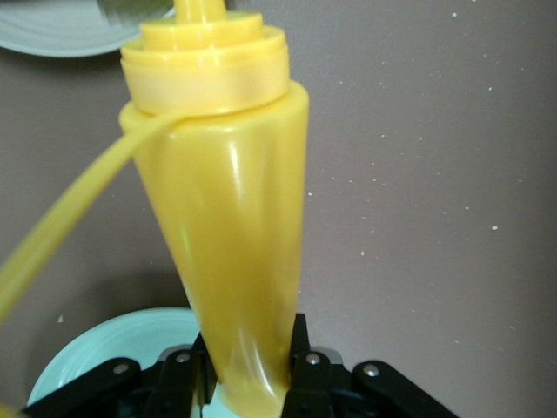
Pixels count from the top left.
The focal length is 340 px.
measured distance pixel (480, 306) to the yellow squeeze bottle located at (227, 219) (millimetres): 332
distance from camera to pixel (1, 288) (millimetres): 223
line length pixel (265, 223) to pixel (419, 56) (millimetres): 239
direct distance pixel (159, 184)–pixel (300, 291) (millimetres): 227
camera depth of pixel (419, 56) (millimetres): 259
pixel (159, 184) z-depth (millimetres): 74
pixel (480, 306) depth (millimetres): 323
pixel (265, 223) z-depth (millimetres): 86
